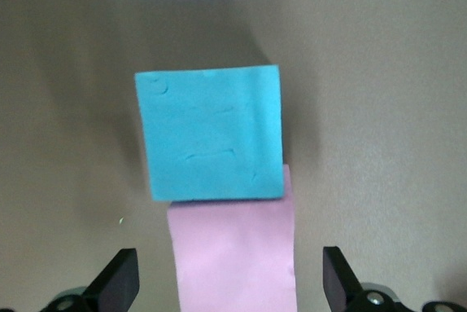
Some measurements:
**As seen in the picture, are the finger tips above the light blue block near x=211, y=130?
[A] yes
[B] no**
[B] no

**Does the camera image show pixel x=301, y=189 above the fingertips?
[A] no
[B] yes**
[B] yes

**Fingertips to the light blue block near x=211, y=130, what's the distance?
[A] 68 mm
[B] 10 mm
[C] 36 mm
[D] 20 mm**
[A] 68 mm

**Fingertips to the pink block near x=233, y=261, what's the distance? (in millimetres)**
13 mm

